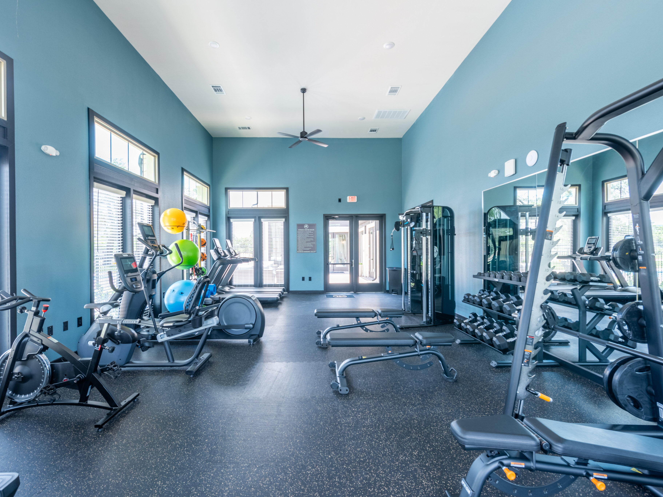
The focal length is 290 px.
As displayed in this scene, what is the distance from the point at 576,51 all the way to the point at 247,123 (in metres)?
5.94

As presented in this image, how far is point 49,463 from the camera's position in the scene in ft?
5.23

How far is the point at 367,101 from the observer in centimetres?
577

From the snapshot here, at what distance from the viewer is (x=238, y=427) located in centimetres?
196

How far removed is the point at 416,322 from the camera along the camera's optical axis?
4746 millimetres

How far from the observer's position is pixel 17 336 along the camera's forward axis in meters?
2.17

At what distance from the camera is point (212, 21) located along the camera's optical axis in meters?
3.64

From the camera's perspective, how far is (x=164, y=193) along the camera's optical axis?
16.4 feet

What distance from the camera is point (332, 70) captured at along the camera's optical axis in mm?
4697

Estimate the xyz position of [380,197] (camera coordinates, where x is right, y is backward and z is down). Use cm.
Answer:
(129, -778, -138)

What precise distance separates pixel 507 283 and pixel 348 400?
2422 millimetres

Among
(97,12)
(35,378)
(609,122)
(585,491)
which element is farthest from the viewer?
(97,12)

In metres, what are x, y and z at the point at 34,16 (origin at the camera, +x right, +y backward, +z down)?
(-2.77, -2.58, -2.16)

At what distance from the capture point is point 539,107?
124 inches

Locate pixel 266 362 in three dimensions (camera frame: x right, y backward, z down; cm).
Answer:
(-72, -311, 124)

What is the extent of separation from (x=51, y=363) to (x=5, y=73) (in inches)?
96.2

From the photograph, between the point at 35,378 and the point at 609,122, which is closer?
the point at 35,378

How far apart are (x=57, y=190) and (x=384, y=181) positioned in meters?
6.60

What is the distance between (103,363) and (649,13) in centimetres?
540

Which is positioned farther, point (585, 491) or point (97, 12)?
point (97, 12)

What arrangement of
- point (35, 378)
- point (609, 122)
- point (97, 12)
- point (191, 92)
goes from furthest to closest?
point (191, 92), point (97, 12), point (609, 122), point (35, 378)

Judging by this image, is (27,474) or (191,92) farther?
(191,92)

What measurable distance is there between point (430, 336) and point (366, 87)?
4510 mm
